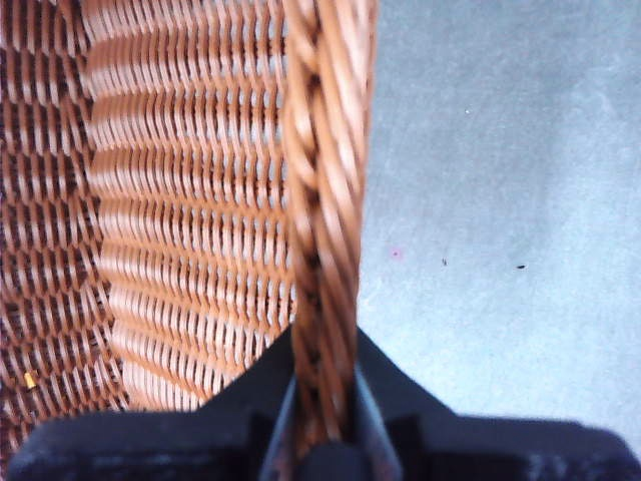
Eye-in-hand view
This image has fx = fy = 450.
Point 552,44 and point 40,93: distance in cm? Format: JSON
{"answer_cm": 32.4}
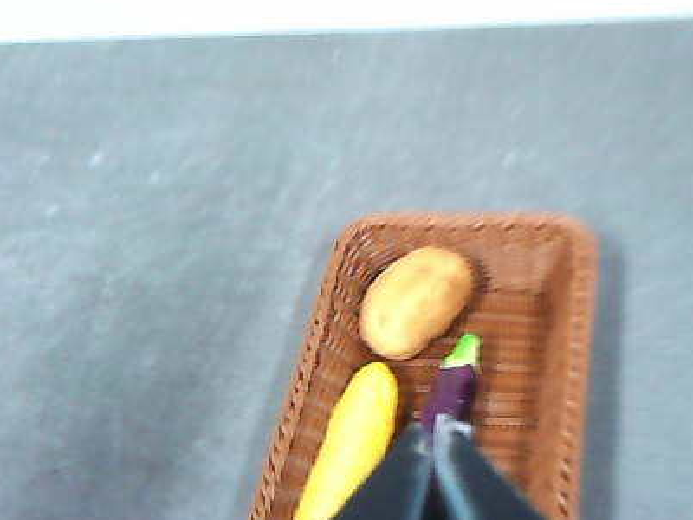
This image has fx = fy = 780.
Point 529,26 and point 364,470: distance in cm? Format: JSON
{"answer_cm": 50.9}
